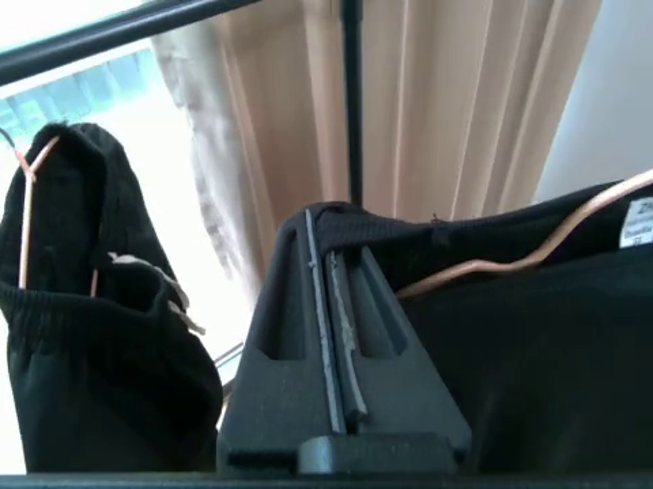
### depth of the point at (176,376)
384mm.

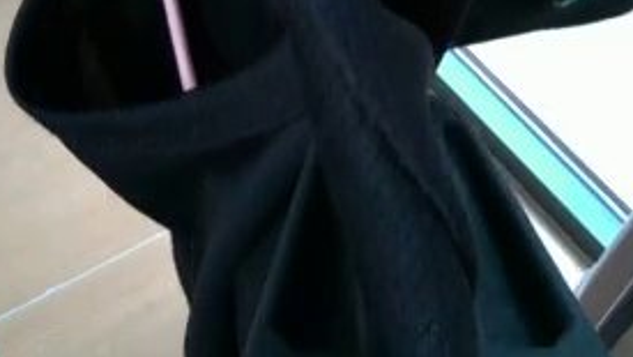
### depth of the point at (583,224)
1286mm.

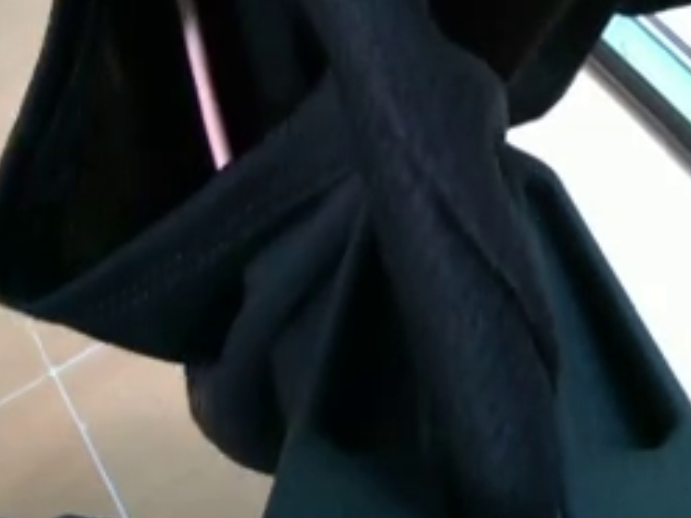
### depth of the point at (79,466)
1232mm.

